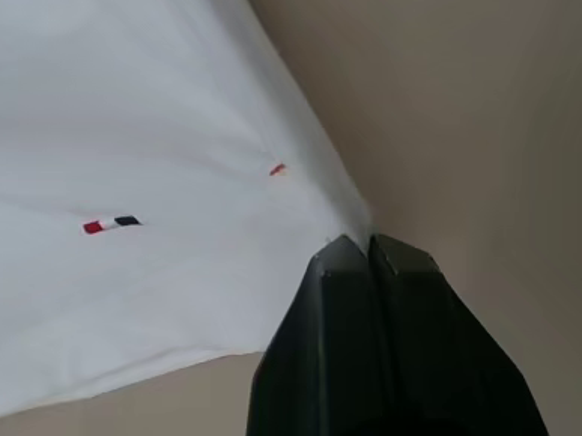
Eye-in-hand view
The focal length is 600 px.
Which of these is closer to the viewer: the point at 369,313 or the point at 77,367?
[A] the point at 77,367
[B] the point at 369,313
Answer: B
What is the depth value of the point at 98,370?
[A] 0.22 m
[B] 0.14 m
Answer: A
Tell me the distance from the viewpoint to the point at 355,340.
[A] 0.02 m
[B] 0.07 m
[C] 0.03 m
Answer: B
